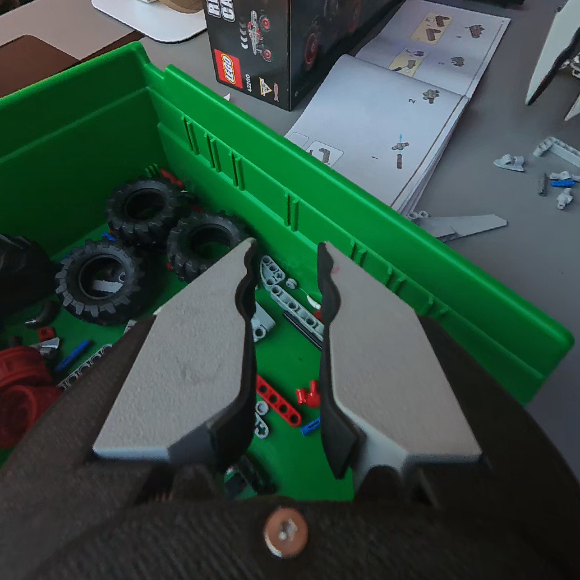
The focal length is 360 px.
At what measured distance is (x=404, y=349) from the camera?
85 mm

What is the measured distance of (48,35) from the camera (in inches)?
16.20

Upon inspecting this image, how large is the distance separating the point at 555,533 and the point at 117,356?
8.6cm

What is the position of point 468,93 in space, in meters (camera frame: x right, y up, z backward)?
(0.174, 0.192, -0.348)

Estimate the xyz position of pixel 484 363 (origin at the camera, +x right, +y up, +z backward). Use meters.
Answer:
(0.089, -0.033, -0.166)

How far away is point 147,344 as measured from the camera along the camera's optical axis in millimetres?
86

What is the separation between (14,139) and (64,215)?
5.8cm

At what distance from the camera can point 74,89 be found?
8.38 inches

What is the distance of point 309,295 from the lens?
24.8 cm

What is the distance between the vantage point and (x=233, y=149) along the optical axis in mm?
211

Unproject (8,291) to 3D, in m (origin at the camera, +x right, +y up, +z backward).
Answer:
(-0.169, 0.000, -0.219)

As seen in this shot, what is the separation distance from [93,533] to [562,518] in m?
0.068

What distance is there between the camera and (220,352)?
0.084m

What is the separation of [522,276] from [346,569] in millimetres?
271

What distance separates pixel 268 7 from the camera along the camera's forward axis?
27.8cm

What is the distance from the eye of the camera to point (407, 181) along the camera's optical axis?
0.294 meters
